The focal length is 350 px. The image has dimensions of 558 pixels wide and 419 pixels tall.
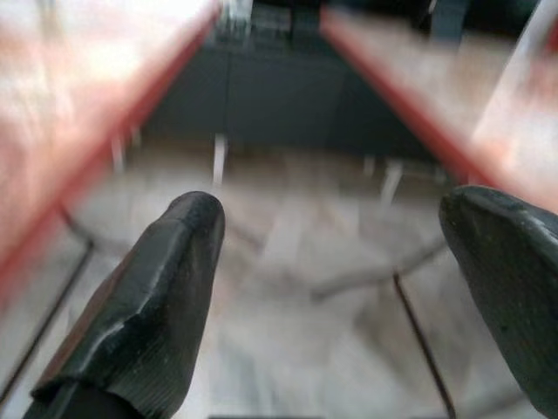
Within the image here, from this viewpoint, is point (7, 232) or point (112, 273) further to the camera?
point (7, 232)

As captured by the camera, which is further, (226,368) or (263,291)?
(263,291)

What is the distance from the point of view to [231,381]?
0.781 meters

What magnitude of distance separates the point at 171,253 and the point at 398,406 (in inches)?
35.75

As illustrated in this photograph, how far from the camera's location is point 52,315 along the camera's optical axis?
761 millimetres

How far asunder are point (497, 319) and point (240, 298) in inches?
34.60

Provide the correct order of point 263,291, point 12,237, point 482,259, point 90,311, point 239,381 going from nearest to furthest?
point 90,311, point 482,259, point 12,237, point 239,381, point 263,291

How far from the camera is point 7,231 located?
167mm

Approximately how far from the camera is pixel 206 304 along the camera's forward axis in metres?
0.084

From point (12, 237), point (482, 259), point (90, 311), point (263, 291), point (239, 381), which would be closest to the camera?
point (90, 311)

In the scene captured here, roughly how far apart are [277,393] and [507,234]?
2.693ft

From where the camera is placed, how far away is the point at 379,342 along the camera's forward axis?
0.899 m

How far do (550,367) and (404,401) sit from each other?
0.886 metres

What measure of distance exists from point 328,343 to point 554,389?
87.1 centimetres

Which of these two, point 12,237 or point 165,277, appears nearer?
point 165,277

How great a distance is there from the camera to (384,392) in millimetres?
811

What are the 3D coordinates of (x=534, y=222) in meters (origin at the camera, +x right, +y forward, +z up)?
(0.051, 0.069, -0.004)

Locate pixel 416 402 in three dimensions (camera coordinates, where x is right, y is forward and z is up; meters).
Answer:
(0.318, 0.804, -0.460)

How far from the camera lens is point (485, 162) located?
24.4cm

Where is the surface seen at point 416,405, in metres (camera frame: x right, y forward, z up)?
(0.317, 0.801, -0.464)

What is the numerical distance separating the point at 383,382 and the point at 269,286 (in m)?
0.363

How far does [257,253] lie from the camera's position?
1051 mm

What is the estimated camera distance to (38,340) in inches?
28.26
